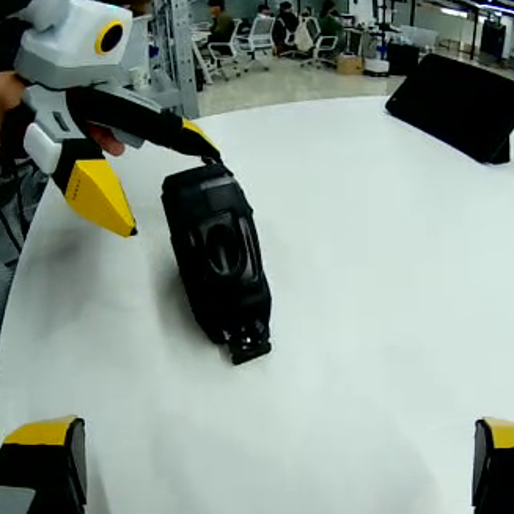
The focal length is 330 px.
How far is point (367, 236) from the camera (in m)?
0.26
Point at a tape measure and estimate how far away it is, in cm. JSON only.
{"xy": [217, 253], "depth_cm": 16.2}
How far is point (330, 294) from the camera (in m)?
0.22
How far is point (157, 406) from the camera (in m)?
0.17
